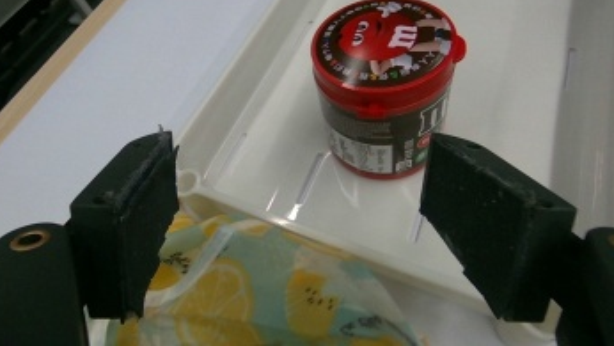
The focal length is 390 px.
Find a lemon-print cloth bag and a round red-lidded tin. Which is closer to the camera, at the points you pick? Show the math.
Lemon-print cloth bag: pixel (254, 286), depth ≈ 14.4 cm
Round red-lidded tin: pixel (387, 47), depth ≈ 16.6 cm
Comparison: 14.4 < 16.6
Closer to the camera: lemon-print cloth bag
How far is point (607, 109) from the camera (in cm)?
17.8
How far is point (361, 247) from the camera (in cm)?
18.3
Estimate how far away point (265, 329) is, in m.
0.13
